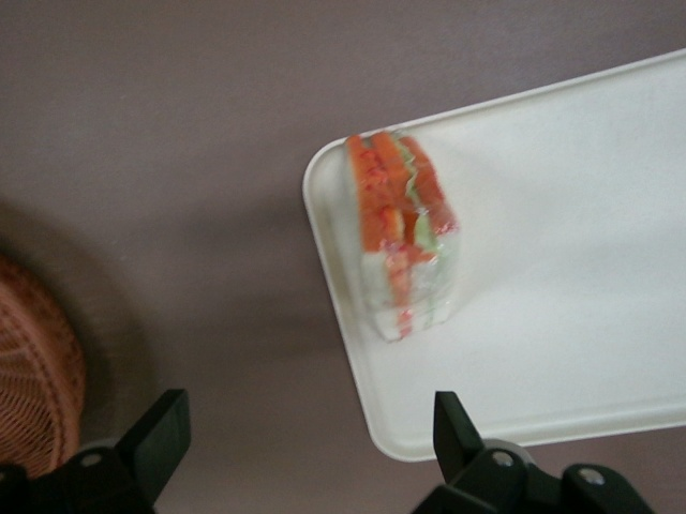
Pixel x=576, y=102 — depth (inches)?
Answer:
10.5 in
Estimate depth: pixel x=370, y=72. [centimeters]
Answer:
27.3 cm
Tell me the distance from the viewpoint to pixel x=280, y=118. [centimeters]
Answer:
28.7 cm
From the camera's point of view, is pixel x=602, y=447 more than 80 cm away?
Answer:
no
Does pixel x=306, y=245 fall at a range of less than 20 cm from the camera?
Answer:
no
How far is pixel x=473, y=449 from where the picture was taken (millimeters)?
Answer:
113 mm
